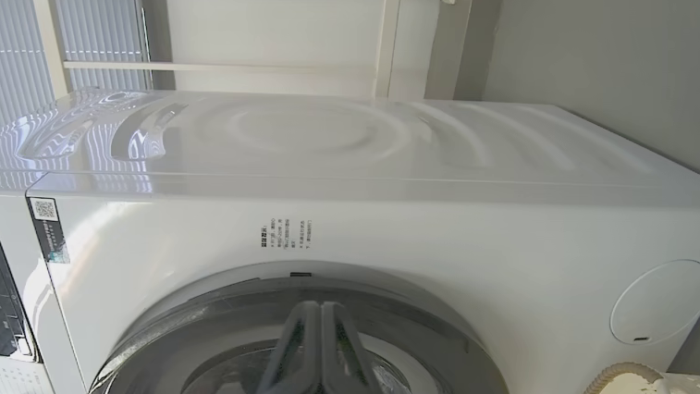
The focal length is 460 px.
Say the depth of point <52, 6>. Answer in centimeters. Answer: 96.6
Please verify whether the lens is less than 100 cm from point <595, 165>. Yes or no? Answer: Yes
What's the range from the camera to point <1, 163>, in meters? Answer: 0.414
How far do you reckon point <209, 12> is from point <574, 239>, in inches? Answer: 38.2
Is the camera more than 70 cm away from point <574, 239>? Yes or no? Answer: No
